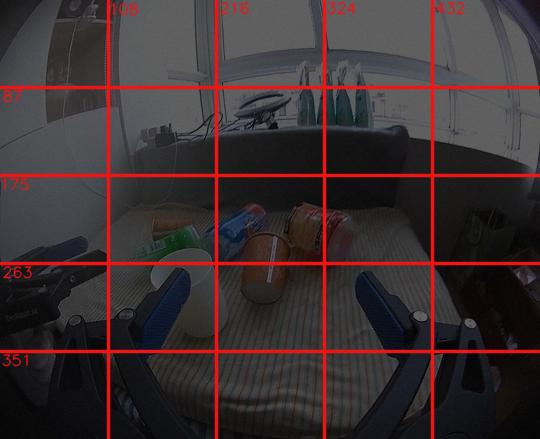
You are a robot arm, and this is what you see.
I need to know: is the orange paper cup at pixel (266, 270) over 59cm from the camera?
no
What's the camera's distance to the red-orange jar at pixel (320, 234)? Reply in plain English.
The red-orange jar at pixel (320, 234) lies at roughly 29.4cm from the camera.
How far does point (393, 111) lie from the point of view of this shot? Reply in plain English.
From the lens, point (393, 111) is about 99.4cm away.
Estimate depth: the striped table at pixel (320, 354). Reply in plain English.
Measured from the camera, the striped table at pixel (320, 354) is 19.0cm away.
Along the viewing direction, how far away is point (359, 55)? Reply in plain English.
Seen from the camera, point (359, 55) lies at a depth of 86.6cm.
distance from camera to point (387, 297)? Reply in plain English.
From the look of it, point (387, 297) is 7.6cm from the camera.
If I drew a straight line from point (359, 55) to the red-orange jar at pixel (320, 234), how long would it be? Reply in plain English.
The estimated distance from the red-orange jar at pixel (320, 234) to point (359, 55) is 119.1cm.
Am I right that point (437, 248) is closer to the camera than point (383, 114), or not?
yes
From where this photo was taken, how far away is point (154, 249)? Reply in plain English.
Looking through the camera, point (154, 249) is about 31.6cm away.
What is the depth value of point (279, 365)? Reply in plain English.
The depth of point (279, 365) is 18.4cm.
